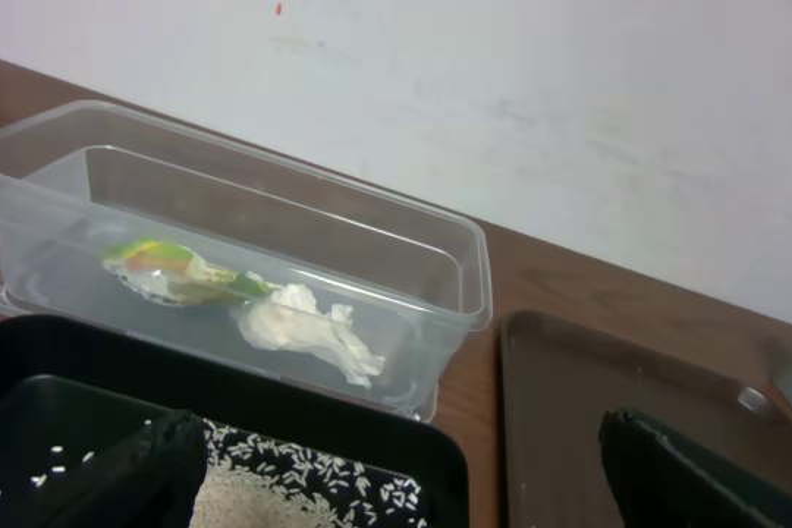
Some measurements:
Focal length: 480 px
tool tip to the black tray @ x=50, y=379, distance please Answer: 27.0 cm
